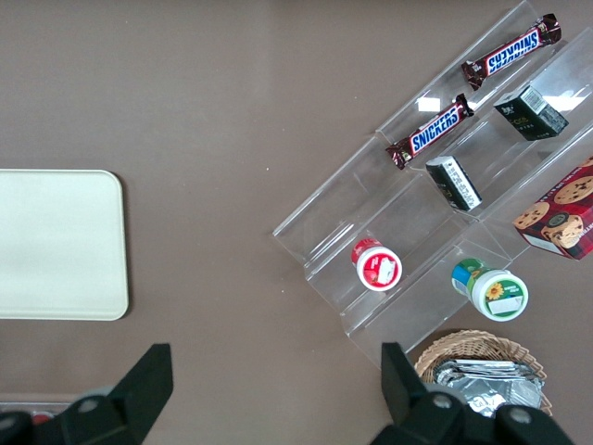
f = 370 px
Given the snack display @ column 445, row 185 and the surface at column 371, row 19, the farther one from the lens is the surface at column 371, row 19.
The z-distance from the camera to the surface at column 89, row 190 is 611 millimetres.
The actual distance between the surface at column 289, row 240 and the snack display @ column 445, row 185 is close to 263 millimetres.
The distance from the camera to the surface at column 504, row 259 is 504 millimetres.
The depth at the surface at column 119, row 241 is 622 millimetres.
The surface at column 259, row 223 is at a depth of 614 millimetres.
The straight-line distance between the surface at column 119, row 241 and the surface at column 371, row 19 is 541 millimetres.
